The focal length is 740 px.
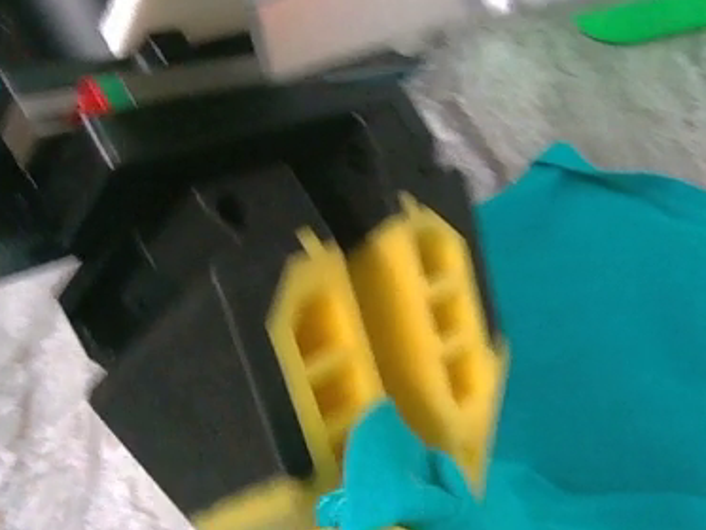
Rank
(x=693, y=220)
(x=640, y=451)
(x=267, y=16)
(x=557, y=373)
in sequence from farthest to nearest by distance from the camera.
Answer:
(x=693, y=220), (x=557, y=373), (x=640, y=451), (x=267, y=16)

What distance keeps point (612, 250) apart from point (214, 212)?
31.0 centimetres

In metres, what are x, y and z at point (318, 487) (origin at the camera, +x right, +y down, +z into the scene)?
(-0.005, 0.035, 0.115)

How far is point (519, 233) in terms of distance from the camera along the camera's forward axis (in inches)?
15.71

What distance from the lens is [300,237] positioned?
120 mm

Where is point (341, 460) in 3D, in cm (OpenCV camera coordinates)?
(-0.2, 3.2, 12.0)

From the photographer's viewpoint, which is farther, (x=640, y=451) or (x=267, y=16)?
(x=640, y=451)

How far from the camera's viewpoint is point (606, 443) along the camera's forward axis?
12.52 inches

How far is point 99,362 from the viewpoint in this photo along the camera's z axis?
0.151 m

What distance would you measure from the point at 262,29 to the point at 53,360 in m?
0.327

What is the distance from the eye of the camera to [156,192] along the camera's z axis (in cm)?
11.5

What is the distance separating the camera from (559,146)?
0.426 m

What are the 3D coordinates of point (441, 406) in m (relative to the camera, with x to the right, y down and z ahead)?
(0.017, 0.027, 0.139)

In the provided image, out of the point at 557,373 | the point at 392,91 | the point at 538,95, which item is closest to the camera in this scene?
the point at 392,91

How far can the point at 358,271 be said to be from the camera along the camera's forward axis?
14.2 centimetres

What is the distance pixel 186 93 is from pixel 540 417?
259 mm

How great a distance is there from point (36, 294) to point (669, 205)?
348 mm

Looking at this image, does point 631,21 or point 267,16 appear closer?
point 267,16

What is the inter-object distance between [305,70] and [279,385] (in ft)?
0.151

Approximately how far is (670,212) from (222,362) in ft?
1.095

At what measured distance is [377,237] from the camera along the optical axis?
0.450 feet

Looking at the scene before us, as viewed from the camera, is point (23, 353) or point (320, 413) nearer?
point (320, 413)

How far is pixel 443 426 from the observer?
13.9 centimetres
